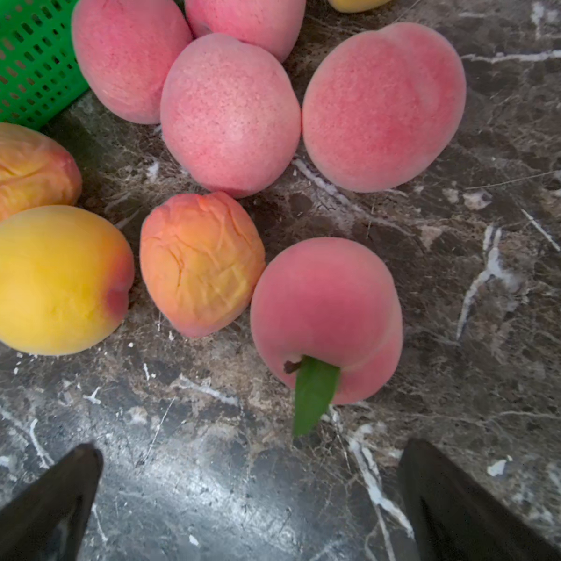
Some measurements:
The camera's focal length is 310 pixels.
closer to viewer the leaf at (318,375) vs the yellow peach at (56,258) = leaf
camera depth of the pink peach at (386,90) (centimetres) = 14
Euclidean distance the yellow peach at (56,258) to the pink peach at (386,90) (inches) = 7
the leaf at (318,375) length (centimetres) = 3
